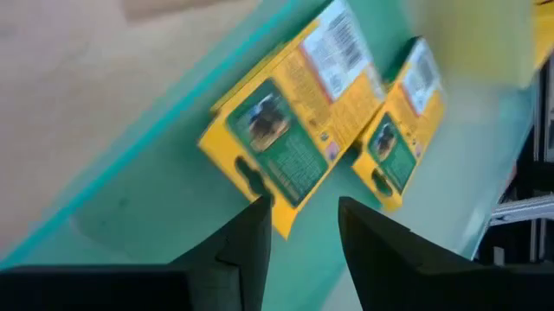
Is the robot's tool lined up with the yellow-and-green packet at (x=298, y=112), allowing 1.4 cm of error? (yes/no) No.
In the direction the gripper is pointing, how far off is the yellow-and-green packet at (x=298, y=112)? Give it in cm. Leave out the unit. 4.4
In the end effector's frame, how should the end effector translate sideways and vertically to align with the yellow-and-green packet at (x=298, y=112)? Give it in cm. left 0.1, up 2.9
